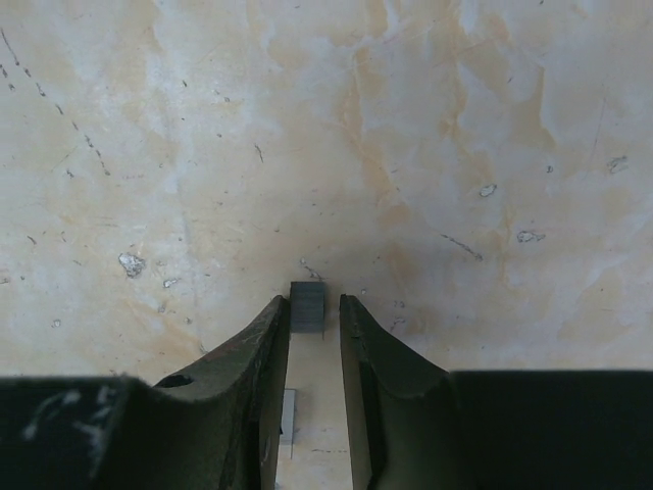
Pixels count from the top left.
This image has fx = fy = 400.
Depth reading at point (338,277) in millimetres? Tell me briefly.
I'd estimate 149 millimeters.
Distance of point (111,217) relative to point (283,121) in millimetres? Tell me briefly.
Roughly 68 millimeters.
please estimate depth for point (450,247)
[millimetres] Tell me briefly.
147 millimeters.
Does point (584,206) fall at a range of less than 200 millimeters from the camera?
Yes.
